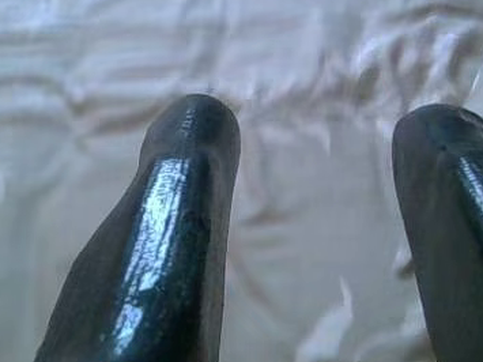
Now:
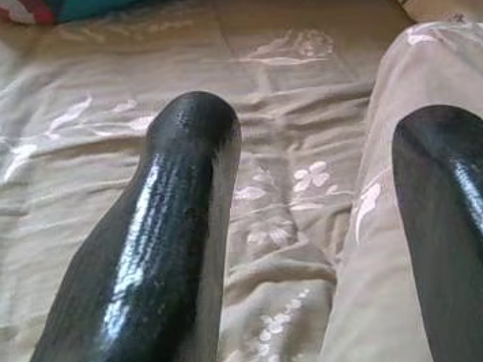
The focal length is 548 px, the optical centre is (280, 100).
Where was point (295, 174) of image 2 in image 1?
out of view
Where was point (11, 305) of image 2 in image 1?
[223, 9]
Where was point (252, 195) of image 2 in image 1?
out of view
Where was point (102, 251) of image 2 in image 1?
on the gripper
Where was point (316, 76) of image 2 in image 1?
out of view
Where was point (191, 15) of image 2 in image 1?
out of view
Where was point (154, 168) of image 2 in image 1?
on the gripper
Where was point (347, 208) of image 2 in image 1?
out of view
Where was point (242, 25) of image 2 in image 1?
out of view
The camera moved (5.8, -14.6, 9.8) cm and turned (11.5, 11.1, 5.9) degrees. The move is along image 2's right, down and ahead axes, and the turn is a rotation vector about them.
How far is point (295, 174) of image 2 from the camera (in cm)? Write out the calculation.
In image 1: out of view, so can't triangulate
Depth by eye ≈ 61.2 cm
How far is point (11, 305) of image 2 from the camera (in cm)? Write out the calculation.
In image 1: (223, 9)
Lens distortion: small
With the camera's turn undone = (223, 9) rotated by (-11.5, -11.1, -5.9) degrees = (110, 131)
Shift in y = 131 - 305 = -174 px
Pixels from centre = 131 - 100 = 31 px
Depth = (focal length · move down - pixels from centre · move ahead) / shift = (548 · (-14.6) - 31 · 9.8) / (-174) = (-8000.8 - 303.8) / (-174) = -8304.6 / (-174) = 47.7 cm
